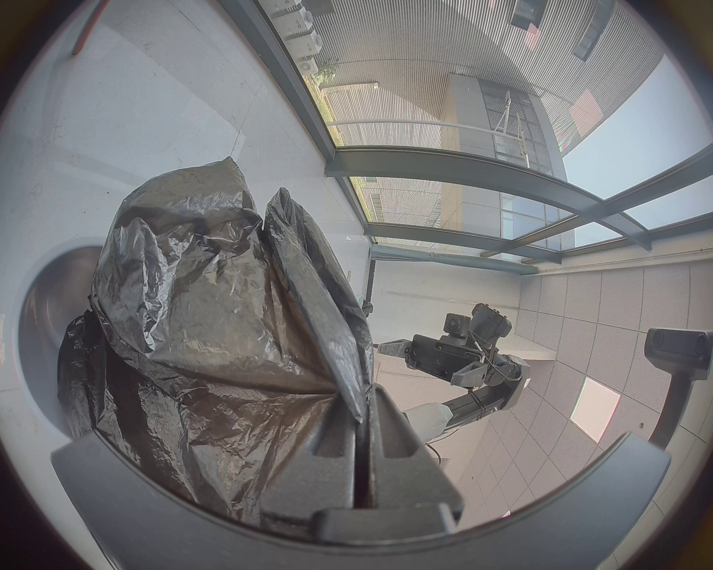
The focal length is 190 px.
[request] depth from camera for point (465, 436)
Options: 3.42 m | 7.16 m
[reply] 3.42 m
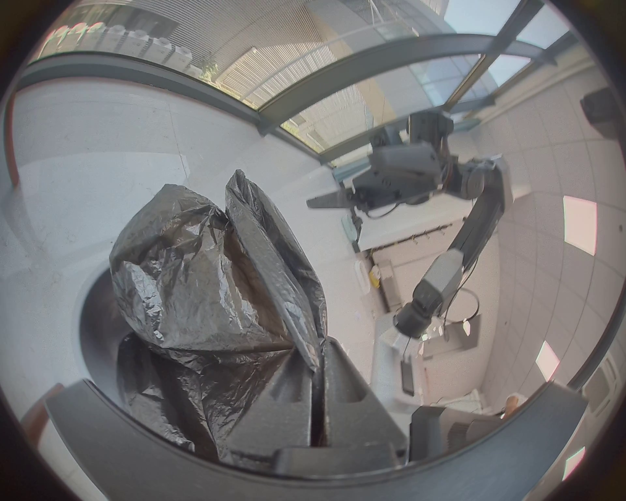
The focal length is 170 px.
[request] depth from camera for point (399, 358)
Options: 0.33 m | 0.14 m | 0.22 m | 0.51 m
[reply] 0.33 m
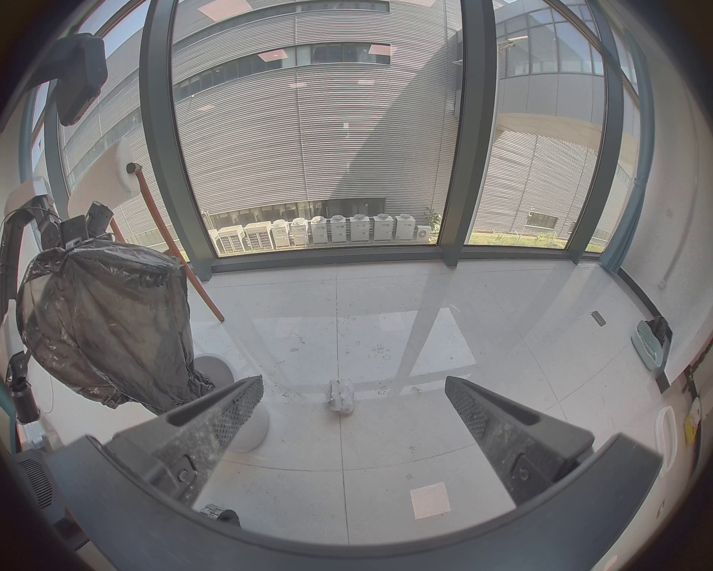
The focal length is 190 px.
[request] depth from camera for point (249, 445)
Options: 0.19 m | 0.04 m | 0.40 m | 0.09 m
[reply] 0.40 m
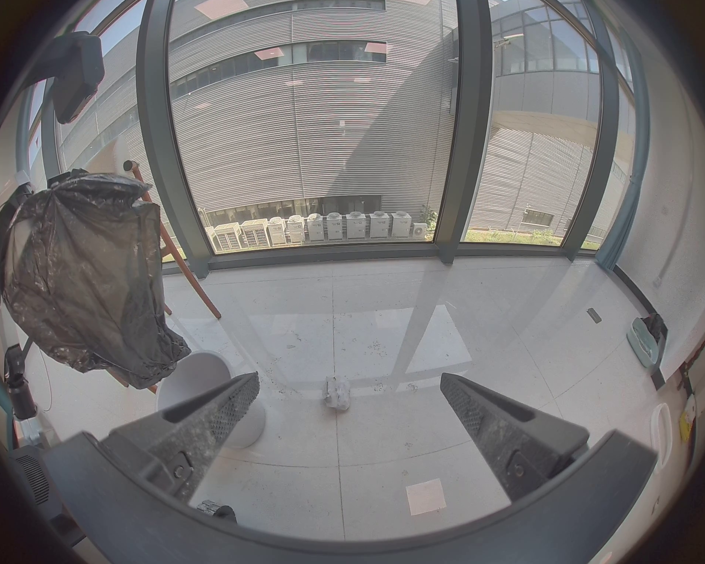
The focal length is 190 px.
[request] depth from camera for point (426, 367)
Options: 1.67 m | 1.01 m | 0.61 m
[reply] 0.61 m
